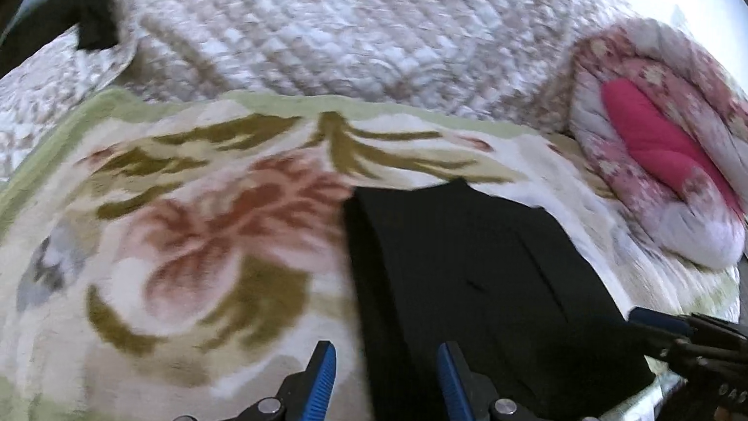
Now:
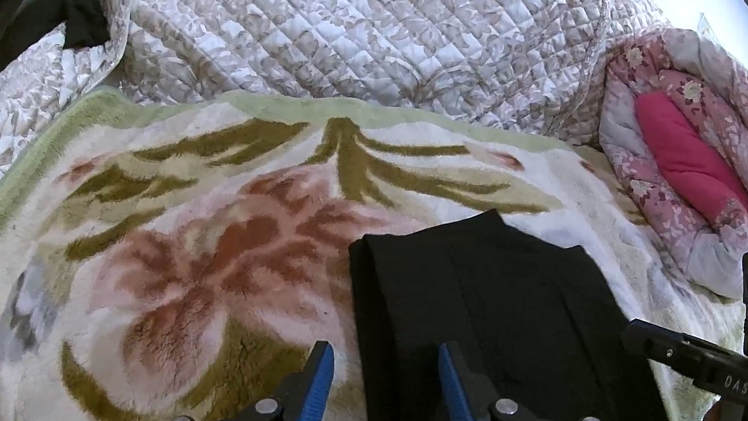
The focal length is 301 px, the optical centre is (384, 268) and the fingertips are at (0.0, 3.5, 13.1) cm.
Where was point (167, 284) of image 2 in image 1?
[186, 239]
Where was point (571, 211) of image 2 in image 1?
[536, 184]
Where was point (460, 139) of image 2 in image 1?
[434, 127]
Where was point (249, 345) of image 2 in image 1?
[261, 271]
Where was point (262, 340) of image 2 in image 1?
[271, 267]
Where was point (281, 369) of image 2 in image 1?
[288, 288]
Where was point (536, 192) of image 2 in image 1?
[503, 168]
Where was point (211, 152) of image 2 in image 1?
[220, 139]
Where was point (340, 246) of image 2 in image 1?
[332, 205]
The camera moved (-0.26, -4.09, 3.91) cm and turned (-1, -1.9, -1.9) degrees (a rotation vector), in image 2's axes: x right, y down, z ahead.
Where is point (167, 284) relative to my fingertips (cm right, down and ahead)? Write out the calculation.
Same point in image 1: (186, 239)
Lens distortion: too large to triangulate
Depth ≈ 15.5 cm
Right of the camera ≈ -13.8 cm
Down from the camera ≈ 1.0 cm
Offset = (right, down, depth) − fingertips = (-13.8, 1.0, 15.5) − (0.0, 3.5, 13.1) = (-13.8, -2.5, 2.4) cm
Between the fingers? no
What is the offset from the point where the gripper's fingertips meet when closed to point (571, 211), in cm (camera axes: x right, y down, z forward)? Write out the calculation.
Same point in image 1: (536, 184)
Lens distortion: too large to triangulate
Depth ≈ 27.2 cm
Right of the camera ≈ 19.9 cm
Down from the camera ≈ -6.1 cm
Offset = (right, down, depth) − fingertips = (19.9, -6.1, 27.2) − (0.0, 3.5, 13.1) = (19.9, -9.6, 14.1) cm
Between the fingers? no
